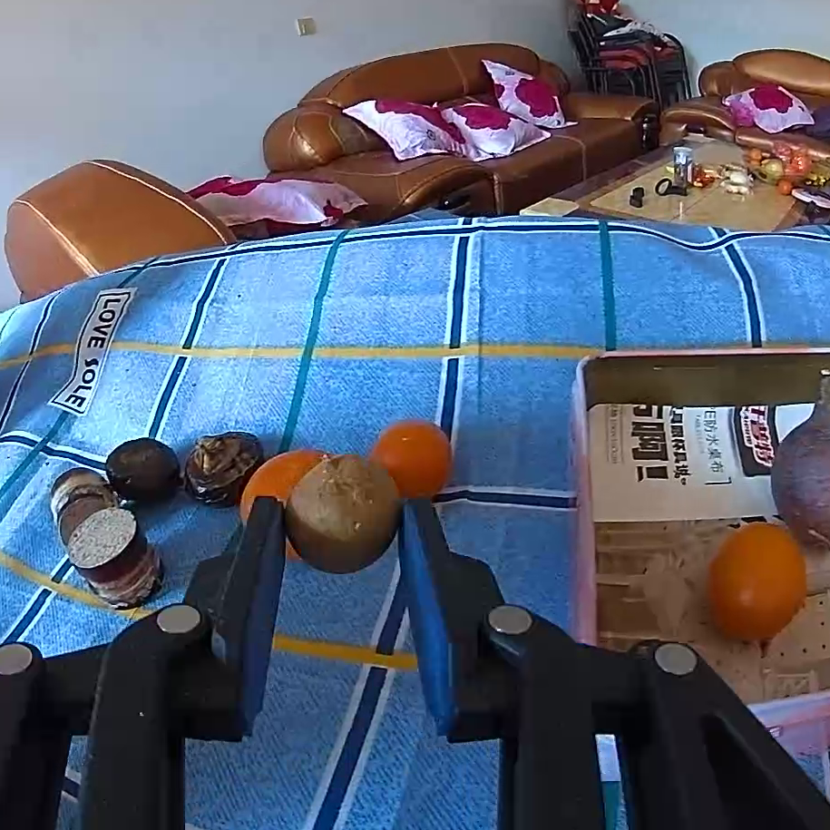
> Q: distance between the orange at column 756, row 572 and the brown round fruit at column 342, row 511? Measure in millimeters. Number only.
130
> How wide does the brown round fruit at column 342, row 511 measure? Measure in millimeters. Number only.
26
